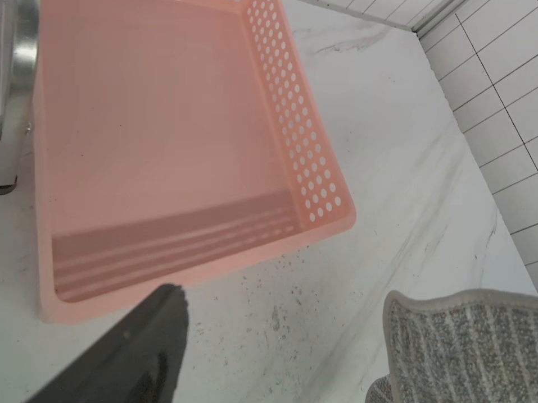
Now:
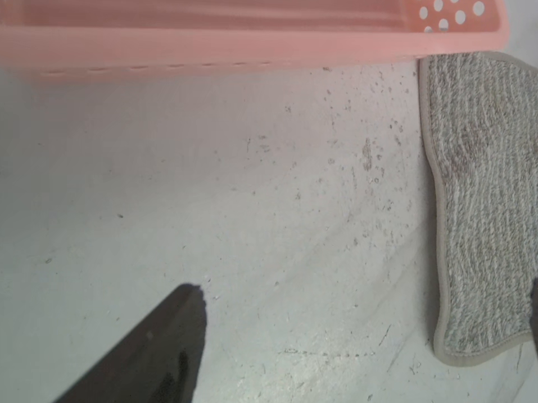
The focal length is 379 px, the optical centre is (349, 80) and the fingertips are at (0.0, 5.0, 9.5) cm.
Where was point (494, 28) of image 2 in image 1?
[349, 213]
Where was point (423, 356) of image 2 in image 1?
out of view
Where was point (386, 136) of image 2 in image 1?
[289, 300]
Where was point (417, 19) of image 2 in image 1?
[304, 208]
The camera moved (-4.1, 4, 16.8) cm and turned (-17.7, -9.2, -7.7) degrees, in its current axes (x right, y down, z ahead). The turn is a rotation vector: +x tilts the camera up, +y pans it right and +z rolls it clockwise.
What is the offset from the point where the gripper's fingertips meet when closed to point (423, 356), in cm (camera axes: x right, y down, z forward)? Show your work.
Match in image 1: out of view, so can't triangulate
Estimated depth ~ 25.2 cm
Right of the camera ~ 4.9 cm
Down from the camera ~ 17.2 cm
Offset = (right, down, depth) - fingertips = (4.9, 17.2, 25.2) - (0.0, 5.0, 9.5) = (4.9, 12.2, 15.7) cm
Would closing now pinch that exact spot? no
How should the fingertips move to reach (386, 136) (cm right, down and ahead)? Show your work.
Match in image 1: (289, 300)
Lens distortion: small
Without the rotation = (289, 300) rotated by (17.7, 9.2, 7.7) degrees = (336, 157)
Shift in x = 336 - 386 = -50 px
Pixels from centre = 336 - 349 = -13 px
Depth = (focal length * move right - pixels from centre * move ahead) / shift = (379 * (-4.1) - (-13) * 16.8) / (-50) = (-1553.9 - (-218.4)) / (-50) = -1335.5 / (-50) = 26.7 cm
Right of the camera ~ 2.6 cm
Down from the camera ~ 3.7 cm
Offset = (right, down, depth) - fingertips = (2.6, 3.7, 26.7) - (0.0, 5.0, 9.5) = (2.6, -1.3, 17.2) cm
Would closing now pinch that exact spot? no
